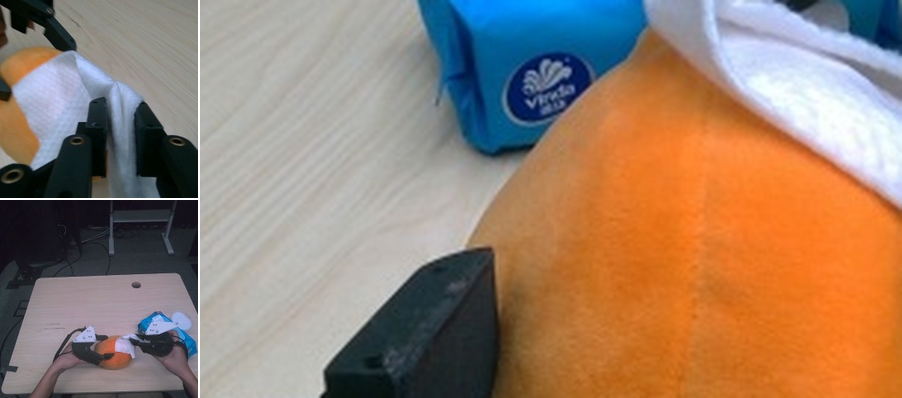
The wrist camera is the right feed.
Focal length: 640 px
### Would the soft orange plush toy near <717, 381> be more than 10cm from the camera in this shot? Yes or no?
no

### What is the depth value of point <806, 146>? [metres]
Its depth is about 0.09m.

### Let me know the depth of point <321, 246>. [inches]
Close to 10in.

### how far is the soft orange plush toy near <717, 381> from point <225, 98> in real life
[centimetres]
About 31cm apart.

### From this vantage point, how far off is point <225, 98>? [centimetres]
It's roughly 32cm from the lens.

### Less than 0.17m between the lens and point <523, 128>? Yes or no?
no

